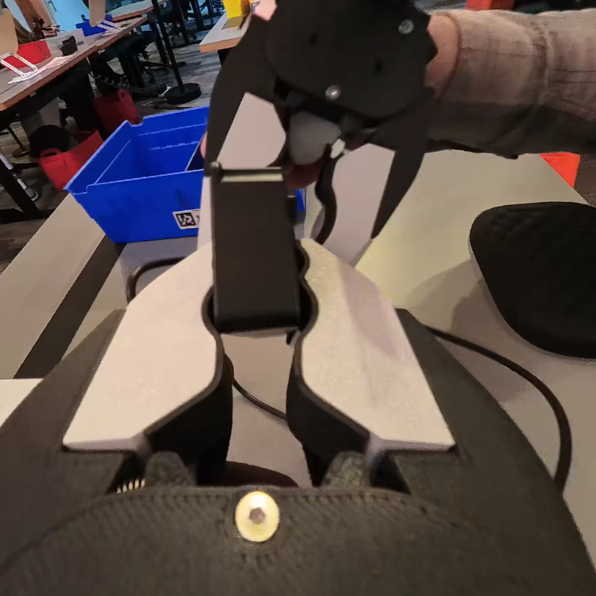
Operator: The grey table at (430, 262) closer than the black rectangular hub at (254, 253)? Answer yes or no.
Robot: no
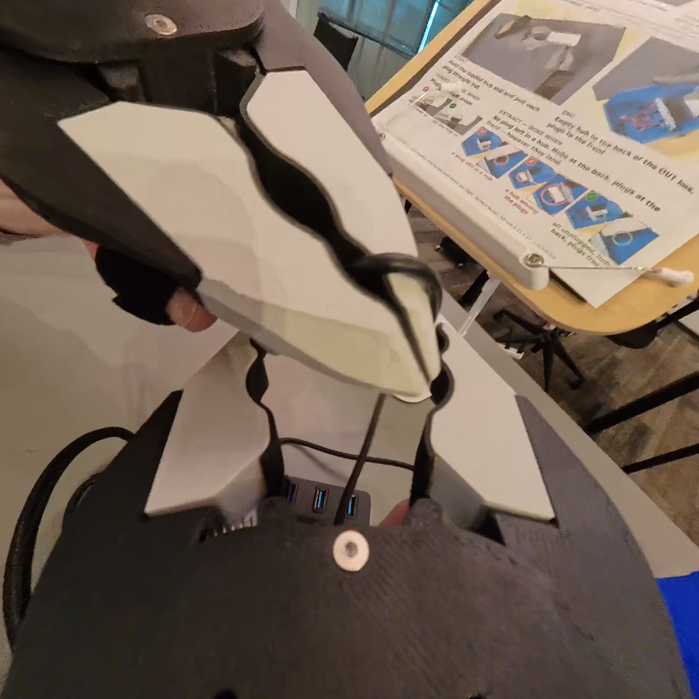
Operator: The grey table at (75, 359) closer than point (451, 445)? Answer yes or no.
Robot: no
